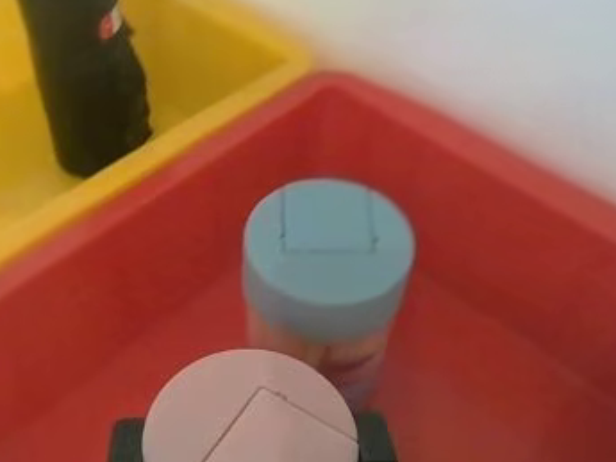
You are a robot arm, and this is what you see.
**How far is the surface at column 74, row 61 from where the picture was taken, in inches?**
11.0 in

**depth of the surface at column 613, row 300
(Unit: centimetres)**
24.9 cm

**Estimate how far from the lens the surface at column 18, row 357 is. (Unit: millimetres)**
218 mm

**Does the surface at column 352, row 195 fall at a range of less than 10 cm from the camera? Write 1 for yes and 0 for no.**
0

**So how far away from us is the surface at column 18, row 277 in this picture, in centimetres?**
20.6 cm

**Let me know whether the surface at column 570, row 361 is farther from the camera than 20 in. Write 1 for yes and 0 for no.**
0

